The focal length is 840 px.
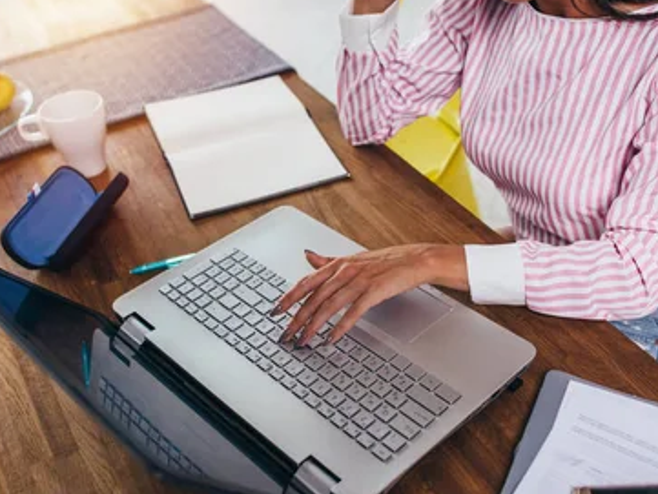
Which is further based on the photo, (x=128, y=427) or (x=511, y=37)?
(x=511, y=37)

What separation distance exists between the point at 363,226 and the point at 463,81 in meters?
0.34

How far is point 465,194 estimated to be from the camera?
1.60m

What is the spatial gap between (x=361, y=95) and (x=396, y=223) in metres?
0.25

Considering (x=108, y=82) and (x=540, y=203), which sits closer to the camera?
(x=540, y=203)

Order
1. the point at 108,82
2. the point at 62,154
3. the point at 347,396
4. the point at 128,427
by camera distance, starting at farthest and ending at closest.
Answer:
the point at 108,82 → the point at 62,154 → the point at 347,396 → the point at 128,427

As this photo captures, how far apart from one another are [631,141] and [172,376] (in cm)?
62

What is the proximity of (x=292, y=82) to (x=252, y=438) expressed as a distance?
0.74m

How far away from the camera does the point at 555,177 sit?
1.10 meters

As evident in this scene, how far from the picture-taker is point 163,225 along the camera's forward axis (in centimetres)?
112

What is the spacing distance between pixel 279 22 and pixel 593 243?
276 centimetres

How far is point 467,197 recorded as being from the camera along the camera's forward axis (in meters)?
1.60

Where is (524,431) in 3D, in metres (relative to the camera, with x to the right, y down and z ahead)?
(0.18, 0.17, 0.79)

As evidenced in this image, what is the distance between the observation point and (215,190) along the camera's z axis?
3.80ft

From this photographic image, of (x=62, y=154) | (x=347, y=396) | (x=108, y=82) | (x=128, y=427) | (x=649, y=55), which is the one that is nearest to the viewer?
(x=128, y=427)

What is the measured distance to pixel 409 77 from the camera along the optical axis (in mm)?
1283

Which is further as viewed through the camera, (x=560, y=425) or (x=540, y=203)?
(x=540, y=203)

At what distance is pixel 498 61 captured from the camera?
3.90ft

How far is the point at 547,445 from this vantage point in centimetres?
77

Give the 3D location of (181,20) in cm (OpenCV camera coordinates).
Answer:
(-29, -44, 161)

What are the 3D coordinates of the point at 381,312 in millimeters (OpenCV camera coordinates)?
(59, 72, 926)

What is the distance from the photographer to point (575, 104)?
108 cm

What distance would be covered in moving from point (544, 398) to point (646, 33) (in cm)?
50
